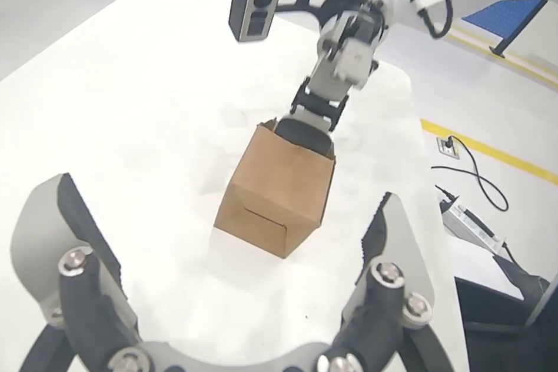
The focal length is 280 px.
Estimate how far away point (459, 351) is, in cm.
27.2
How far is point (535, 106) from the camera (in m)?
2.055
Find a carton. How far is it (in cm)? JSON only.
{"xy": [278, 197], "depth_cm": 23.1}
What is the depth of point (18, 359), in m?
0.189
